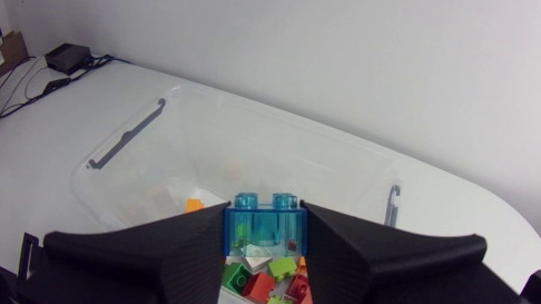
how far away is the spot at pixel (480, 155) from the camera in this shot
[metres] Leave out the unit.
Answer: 0.417
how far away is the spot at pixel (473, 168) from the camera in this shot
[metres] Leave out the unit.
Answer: 0.445
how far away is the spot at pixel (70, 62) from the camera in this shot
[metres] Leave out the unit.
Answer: 0.622
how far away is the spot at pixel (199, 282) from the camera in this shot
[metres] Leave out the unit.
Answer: 0.062
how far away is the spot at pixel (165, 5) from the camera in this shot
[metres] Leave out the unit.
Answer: 0.505
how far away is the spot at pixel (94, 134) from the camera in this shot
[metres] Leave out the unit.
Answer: 0.464
